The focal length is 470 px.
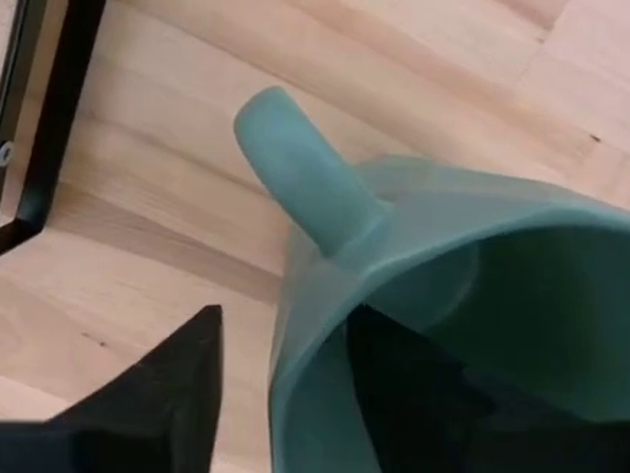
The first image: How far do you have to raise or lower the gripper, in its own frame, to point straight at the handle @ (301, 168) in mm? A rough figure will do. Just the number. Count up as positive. 39
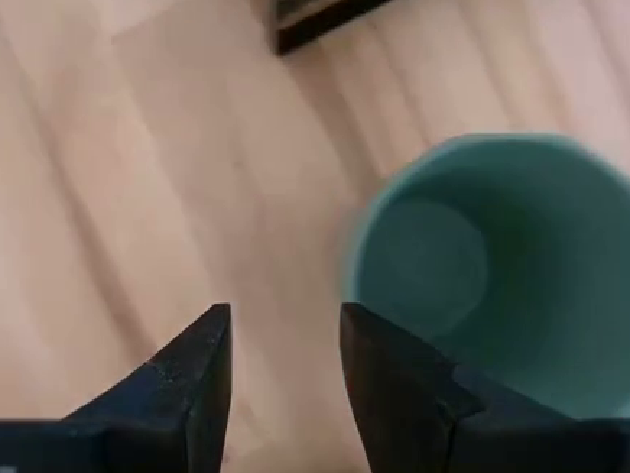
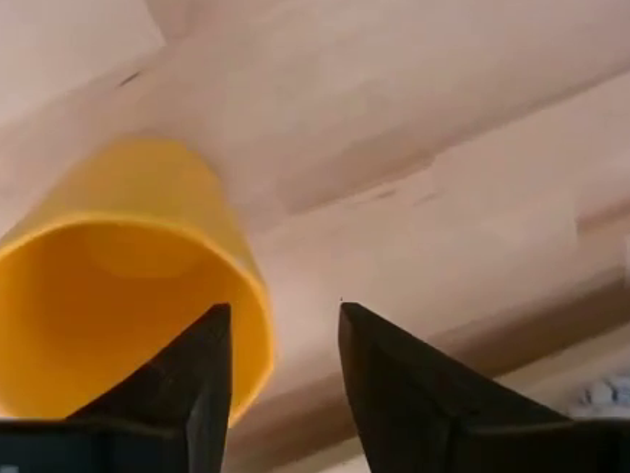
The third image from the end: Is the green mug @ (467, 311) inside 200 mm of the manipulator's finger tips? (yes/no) yes
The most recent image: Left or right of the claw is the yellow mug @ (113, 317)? left
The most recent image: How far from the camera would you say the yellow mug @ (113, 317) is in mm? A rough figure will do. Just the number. 192
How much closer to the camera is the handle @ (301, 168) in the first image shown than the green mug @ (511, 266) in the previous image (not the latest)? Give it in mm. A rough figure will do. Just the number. 113
